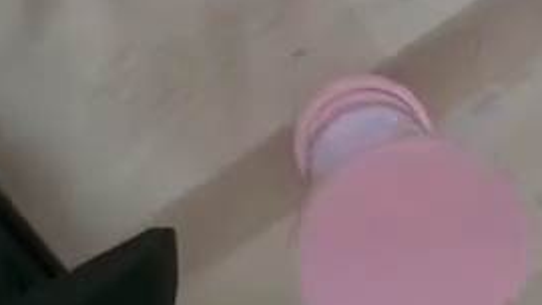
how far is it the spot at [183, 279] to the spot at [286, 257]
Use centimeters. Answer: 3.5 centimeters
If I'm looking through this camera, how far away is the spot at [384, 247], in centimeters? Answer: 11.1 centimeters
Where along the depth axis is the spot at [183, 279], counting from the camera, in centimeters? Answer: 22.5 centimeters
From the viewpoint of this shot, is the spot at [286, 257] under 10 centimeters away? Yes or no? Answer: no
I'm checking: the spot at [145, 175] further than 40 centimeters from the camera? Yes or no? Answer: no
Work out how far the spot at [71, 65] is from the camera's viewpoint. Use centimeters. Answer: 20.9 centimeters
